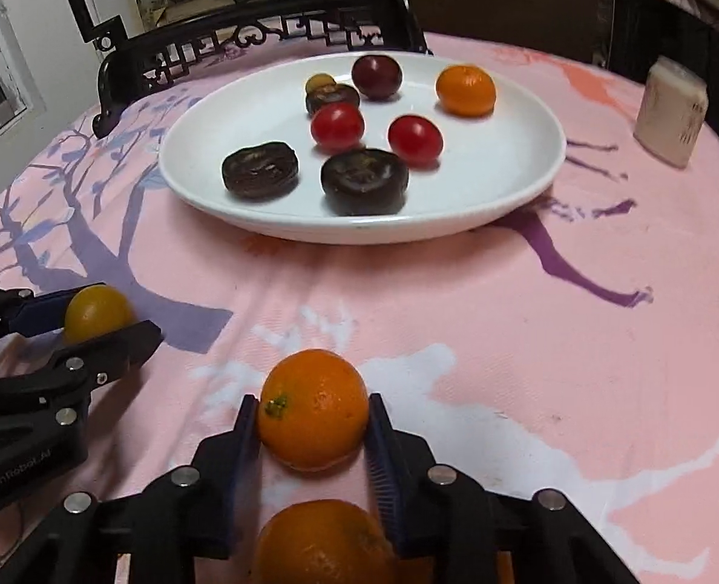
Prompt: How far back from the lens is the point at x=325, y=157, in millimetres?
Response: 223 mm

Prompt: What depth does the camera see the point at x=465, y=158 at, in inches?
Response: 8.5 in

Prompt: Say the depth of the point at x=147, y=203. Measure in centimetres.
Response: 21.9 cm

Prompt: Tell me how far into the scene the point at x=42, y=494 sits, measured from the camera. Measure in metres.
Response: 0.101 m

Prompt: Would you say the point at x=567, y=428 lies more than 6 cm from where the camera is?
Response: yes

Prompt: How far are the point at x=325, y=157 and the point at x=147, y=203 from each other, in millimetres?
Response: 124 mm

